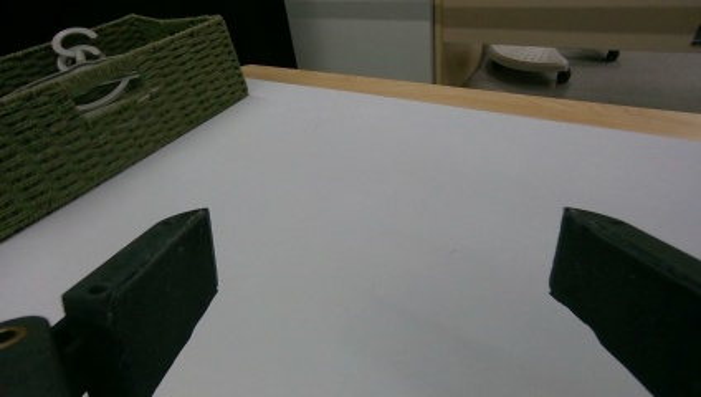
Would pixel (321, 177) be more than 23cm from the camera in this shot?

Yep.

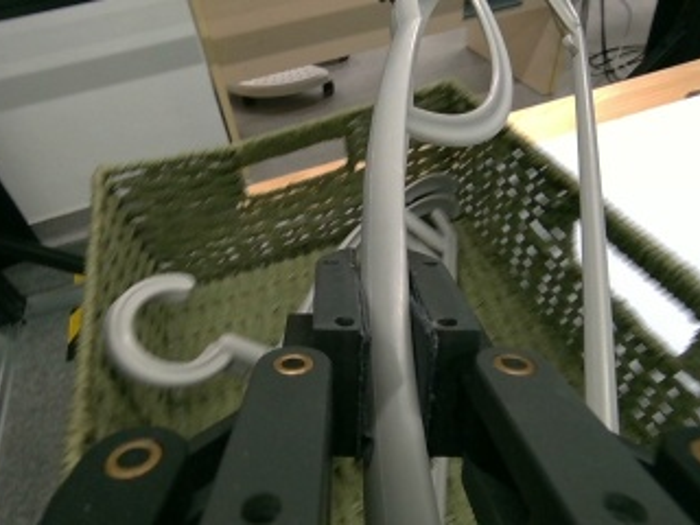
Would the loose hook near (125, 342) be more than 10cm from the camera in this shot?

Yep.

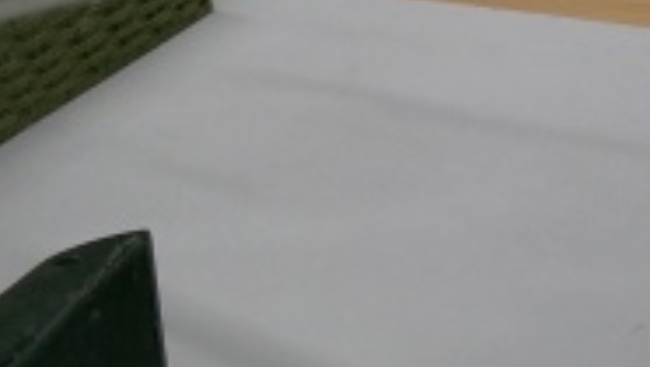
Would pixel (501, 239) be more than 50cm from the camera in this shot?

Nope.

